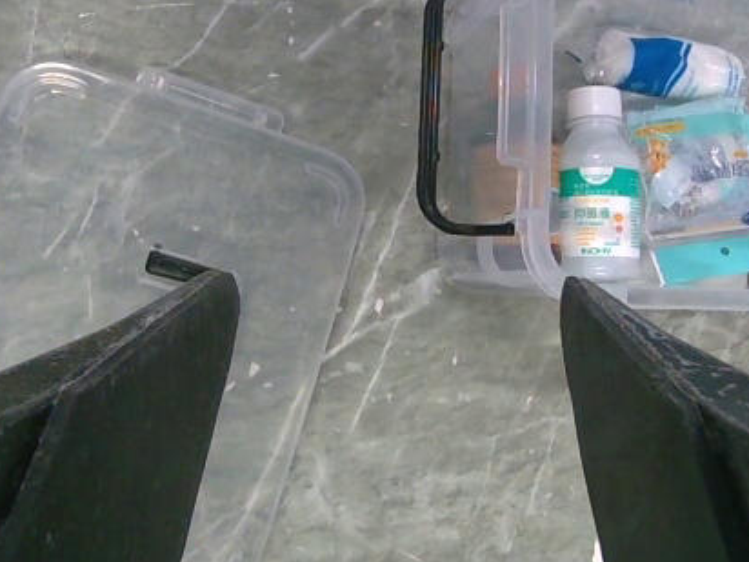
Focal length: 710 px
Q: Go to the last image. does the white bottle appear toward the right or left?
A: right
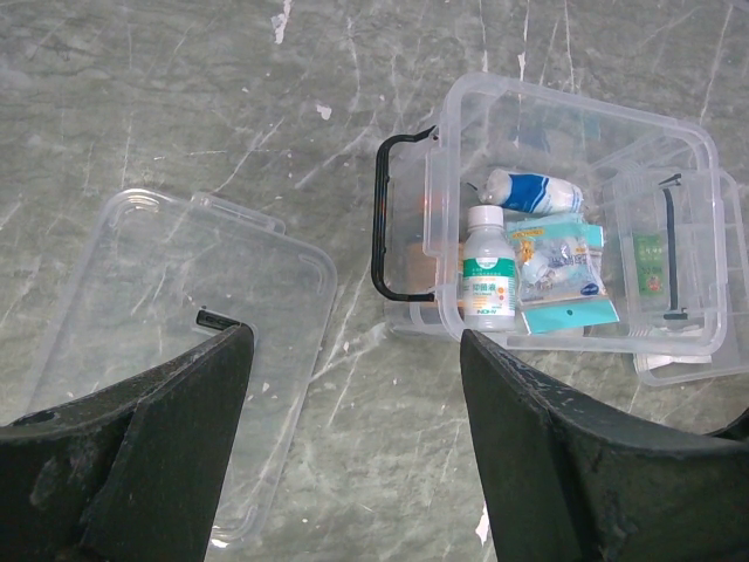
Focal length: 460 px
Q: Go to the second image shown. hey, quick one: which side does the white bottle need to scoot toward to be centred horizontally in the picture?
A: left
